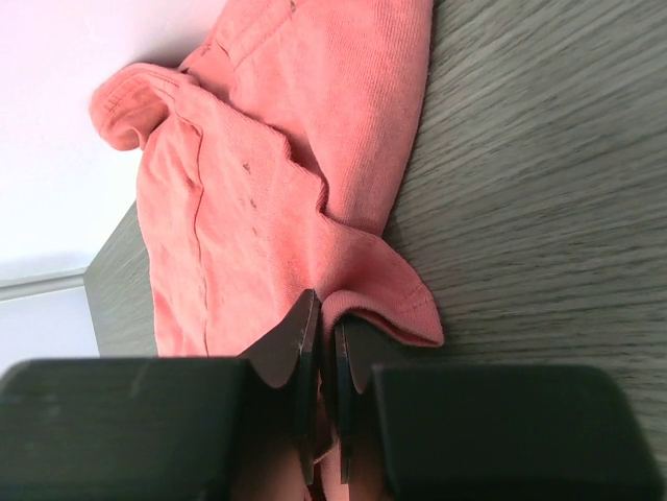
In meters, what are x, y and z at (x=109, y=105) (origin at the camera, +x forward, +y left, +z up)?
(0.220, 0.123, 0.078)

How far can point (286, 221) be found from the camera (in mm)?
156

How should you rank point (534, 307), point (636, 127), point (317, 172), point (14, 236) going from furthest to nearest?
point (14, 236), point (317, 172), point (534, 307), point (636, 127)

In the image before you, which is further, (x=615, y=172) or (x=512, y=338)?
(x=512, y=338)

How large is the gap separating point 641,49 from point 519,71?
2.2 cm

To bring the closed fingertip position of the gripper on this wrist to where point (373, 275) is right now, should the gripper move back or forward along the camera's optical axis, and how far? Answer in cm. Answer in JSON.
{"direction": "back", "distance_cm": 2.5}

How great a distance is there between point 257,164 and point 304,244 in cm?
4.4

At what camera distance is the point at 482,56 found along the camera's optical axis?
9.7 cm

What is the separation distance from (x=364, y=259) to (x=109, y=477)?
0.322ft

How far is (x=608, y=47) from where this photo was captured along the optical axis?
77 millimetres

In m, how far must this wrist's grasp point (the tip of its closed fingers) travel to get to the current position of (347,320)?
0.041

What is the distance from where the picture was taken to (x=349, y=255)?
4.80 inches

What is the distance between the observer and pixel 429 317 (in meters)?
0.119

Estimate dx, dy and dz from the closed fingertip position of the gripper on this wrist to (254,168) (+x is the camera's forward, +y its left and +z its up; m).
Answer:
(0.022, 0.031, 0.052)

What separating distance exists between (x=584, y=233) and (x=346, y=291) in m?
0.061

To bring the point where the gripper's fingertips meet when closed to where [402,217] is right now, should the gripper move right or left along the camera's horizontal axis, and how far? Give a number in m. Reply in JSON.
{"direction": "right", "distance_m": 0.023}

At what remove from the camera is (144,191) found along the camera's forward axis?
26.8 centimetres

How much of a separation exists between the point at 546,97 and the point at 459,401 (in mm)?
79

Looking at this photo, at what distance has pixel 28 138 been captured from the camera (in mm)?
246

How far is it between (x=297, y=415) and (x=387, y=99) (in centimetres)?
8.5

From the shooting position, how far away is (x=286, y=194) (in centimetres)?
15.4

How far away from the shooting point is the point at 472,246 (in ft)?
0.351

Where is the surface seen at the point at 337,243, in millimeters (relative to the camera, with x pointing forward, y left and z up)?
(123, -1, 2)

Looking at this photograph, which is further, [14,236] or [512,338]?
[14,236]

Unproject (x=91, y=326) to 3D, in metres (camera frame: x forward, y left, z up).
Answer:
(0.751, 0.453, -0.141)

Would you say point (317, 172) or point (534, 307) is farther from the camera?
point (317, 172)

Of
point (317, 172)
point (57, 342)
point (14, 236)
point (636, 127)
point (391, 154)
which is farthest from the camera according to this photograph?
point (57, 342)
